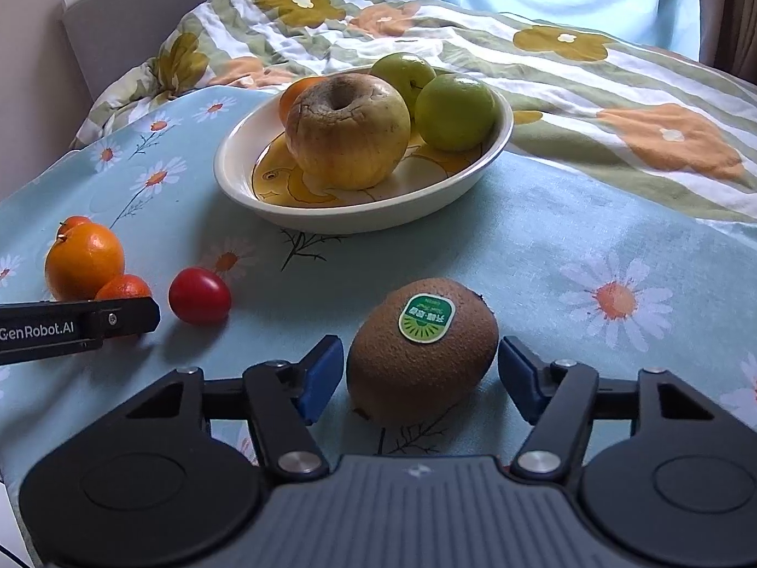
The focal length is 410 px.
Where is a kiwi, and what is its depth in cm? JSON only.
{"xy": [402, 381], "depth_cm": 11.8}
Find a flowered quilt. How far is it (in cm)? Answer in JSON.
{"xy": [654, 124], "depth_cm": 62.3}
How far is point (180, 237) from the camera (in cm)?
24.4
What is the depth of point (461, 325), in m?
0.13
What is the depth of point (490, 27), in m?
0.99
